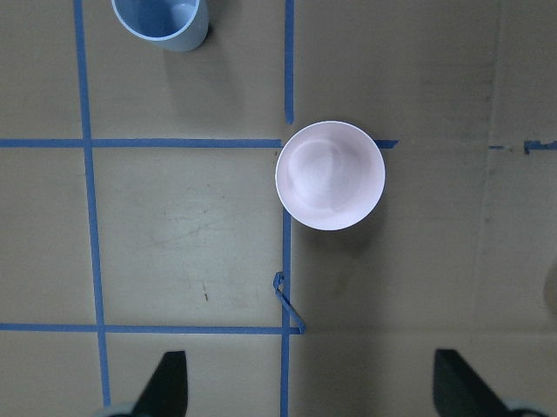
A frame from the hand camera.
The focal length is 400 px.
(1) For a straight-on approach to the cup at (167, 25), what lateral and vertical repositioning does the gripper need first?
Solution: 14.1 cm left, 23.5 cm up
(2) Question for the scene: gripper goes 24 cm ahead in its facing direction — is the cup at (167, 25) still beyond it? Write 1 for yes and 0 for no.
Solution: 1
